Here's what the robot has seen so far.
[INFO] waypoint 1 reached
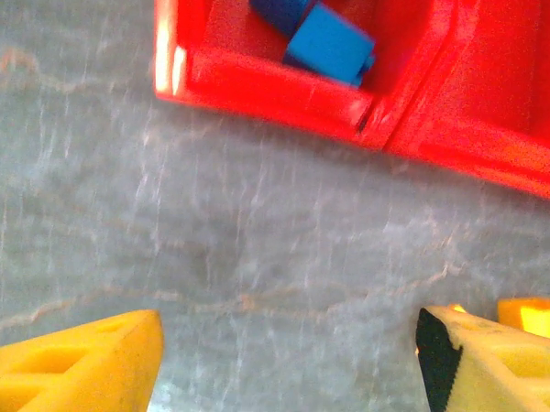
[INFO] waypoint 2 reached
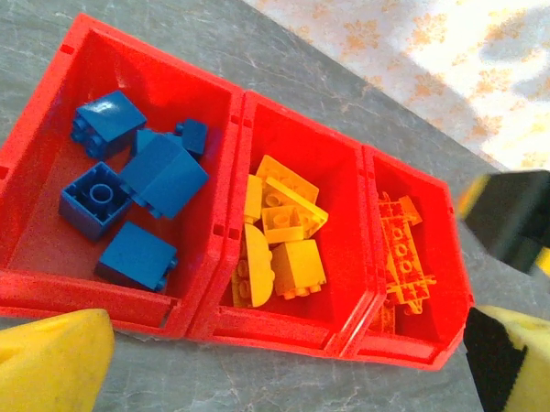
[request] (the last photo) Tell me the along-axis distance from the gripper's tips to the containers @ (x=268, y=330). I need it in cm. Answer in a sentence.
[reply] Along the gripper's pointing direction, the containers @ (x=268, y=330) lies ahead of the fingertips by 11.5cm.
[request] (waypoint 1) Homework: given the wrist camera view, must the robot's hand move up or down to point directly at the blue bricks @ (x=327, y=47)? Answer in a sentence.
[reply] In the camera picture, the vertical way to aim at the blue bricks @ (x=327, y=47) is up.
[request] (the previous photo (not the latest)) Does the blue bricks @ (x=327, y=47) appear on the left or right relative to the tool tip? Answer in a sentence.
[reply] To center on the blue bricks @ (x=327, y=47), the arm must translate right.
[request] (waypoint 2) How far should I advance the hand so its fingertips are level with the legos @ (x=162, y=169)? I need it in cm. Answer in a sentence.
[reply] The legos @ (x=162, y=169) lies ahead of the gripper tips, along the gripper axis, by 12.8cm.
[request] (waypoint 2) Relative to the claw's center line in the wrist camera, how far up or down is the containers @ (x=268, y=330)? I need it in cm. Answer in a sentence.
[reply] According to the wrist camera, the containers @ (x=268, y=330) sits relative to the claw's center line at 12.4cm down.
